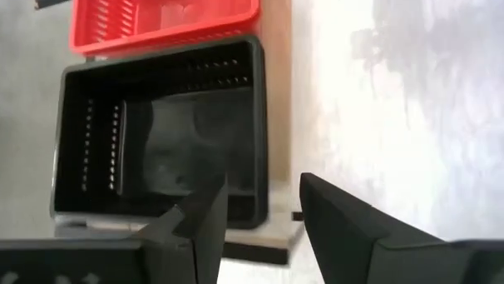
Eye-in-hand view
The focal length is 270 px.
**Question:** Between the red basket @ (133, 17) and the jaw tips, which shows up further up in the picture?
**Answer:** The red basket @ (133, 17) is further up in the picture.

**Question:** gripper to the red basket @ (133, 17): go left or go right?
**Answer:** Left, no doubt.

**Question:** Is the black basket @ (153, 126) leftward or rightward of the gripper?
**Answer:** Left for the black basket @ (153, 126).

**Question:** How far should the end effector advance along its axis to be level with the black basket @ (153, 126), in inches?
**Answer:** Roughly 5.0 inches ahead of the tips.

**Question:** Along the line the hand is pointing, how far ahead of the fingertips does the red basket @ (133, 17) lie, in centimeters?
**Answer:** About 18.0 centimeters, forward only.

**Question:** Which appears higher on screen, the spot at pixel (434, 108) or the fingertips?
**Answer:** In the image, the spot at pixel (434, 108) appears higher than the fingertips.

